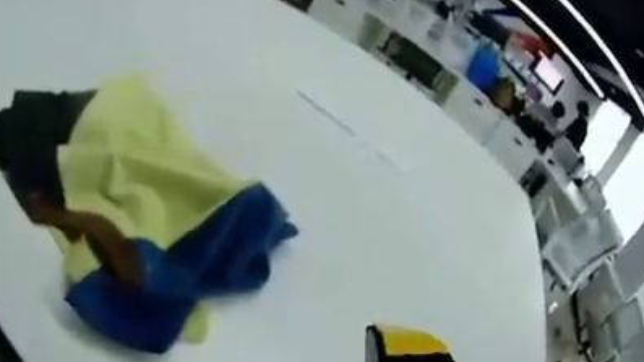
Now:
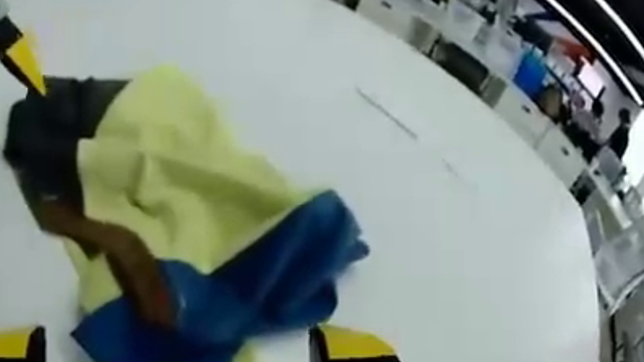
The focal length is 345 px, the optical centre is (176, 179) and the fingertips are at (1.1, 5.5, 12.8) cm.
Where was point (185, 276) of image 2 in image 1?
[149, 251]
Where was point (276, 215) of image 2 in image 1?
[216, 202]
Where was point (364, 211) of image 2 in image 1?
[294, 199]
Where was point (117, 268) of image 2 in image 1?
[96, 247]
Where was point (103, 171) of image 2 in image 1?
[79, 171]
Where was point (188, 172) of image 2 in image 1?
[148, 170]
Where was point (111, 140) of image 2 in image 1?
[84, 145]
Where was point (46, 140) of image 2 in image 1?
[28, 146]
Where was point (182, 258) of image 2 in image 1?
[146, 238]
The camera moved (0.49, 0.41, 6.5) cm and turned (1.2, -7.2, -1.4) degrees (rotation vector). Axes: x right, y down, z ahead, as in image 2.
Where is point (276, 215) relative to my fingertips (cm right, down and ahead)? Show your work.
Match in image 1: (216, 202)
Lens distortion: too large to triangulate
Depth ≈ 21.5 cm
Right of the camera ≈ 6.4 cm
Down from the camera ≈ 2.3 cm
From the fingertips = (right, down, depth) - fingertips = (6.4, 2.3, 21.5) - (1.1, 5.5, 12.8) = (5.3, -3.2, 8.7) cm
Between the fingers? no
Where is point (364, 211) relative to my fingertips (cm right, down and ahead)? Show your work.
Match in image 1: (294, 199)
Lens distortion: too large to triangulate
Depth ≈ 30.2 cm
Right of the camera ≈ 18.4 cm
Down from the camera ≈ 3.2 cm
From the fingertips = (right, down, depth) - fingertips = (18.4, 3.2, 30.2) - (1.1, 5.5, 12.8) = (17.3, -2.3, 17.4) cm
Between the fingers? no
